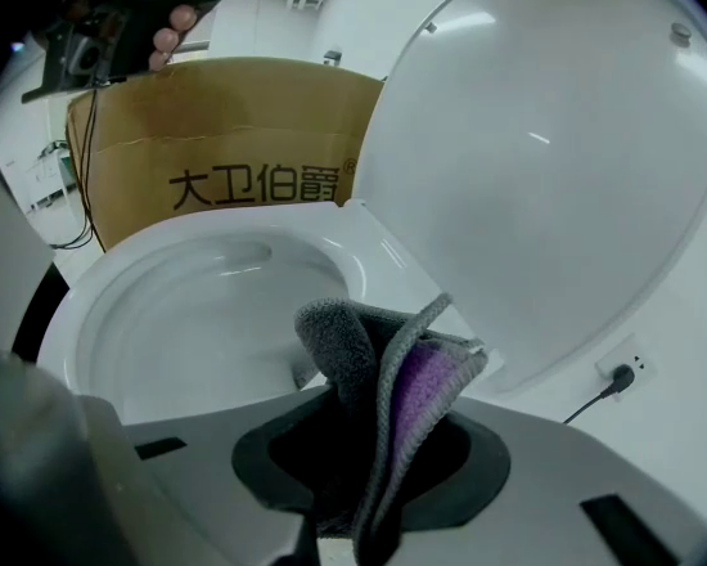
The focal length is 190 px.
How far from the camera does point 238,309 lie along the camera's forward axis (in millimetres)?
314

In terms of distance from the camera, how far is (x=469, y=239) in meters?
0.14

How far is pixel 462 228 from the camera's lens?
14.8cm

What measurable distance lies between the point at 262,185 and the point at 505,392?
475mm

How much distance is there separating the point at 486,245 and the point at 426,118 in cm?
15.8

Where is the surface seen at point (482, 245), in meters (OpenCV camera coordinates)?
(0.100, -0.031, 0.131)

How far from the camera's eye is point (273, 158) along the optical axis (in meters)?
0.33

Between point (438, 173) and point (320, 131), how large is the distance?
0.929 feet

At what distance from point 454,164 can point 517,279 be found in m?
0.12

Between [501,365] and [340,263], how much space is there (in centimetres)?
18.5

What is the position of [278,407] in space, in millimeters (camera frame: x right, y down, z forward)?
(-34, 53, 73)

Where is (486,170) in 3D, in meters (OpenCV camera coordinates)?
(0.101, -0.090, 0.119)

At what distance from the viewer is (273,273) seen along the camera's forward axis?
33.0 centimetres

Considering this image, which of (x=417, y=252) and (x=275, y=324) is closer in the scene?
(x=417, y=252)

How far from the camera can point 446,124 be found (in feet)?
0.48

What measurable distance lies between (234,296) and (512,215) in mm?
382

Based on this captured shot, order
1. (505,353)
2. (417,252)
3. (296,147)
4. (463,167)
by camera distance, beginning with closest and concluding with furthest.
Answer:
(505,353) → (463,167) → (417,252) → (296,147)

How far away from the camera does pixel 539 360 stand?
0.09m

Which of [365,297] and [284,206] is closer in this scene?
[365,297]

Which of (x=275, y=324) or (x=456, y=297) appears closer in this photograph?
(x=456, y=297)

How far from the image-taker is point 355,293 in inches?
7.37

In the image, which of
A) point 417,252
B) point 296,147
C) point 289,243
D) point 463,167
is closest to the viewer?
point 463,167

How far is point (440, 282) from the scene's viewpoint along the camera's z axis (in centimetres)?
17.5
